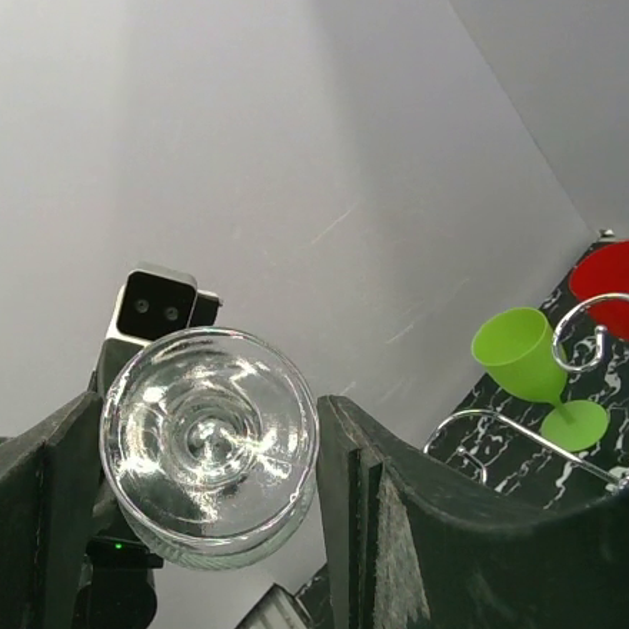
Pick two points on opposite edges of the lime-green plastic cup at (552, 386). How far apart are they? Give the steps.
Actual size: about 18.4 cm
Edge pixels: (493, 318), (599, 439)
Apparent size = sqrt((599 - 493)^2 + (439 - 318)^2) = 161 px
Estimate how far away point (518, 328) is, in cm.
63.0
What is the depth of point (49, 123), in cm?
61.3
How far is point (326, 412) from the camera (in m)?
0.132
